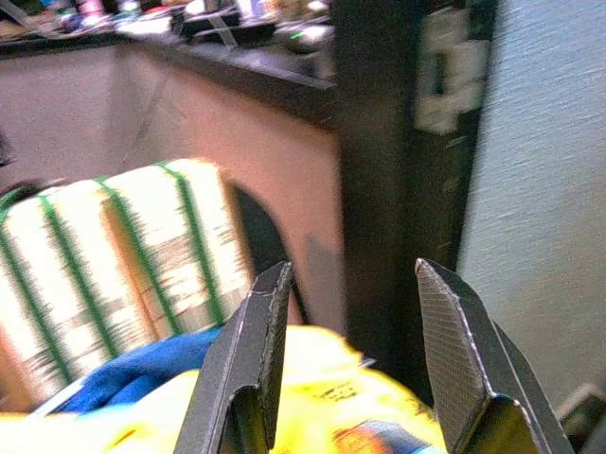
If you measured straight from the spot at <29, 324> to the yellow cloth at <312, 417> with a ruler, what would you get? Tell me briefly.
My estimate is 27.1 cm.
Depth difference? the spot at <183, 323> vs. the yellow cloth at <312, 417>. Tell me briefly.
Roughly 17.5 cm farther from the camera.
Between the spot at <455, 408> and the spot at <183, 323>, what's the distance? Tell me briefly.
36.0 cm or so.
